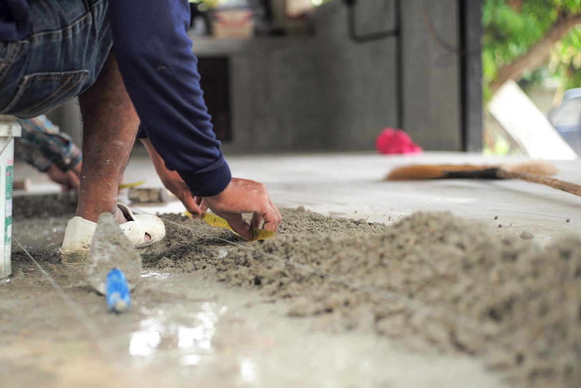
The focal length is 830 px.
Would you mind estimating how wide the trowel is? Report lengths in feet. -> About 0.3 ft
how far away is the yellow tape measure at <225, 226> from the red cloth at <395, 142>
Report lengths in feet. -> About 10.2 ft
Distance of the red cloth from the lens? Report lengths in feet. -> About 16.2 ft
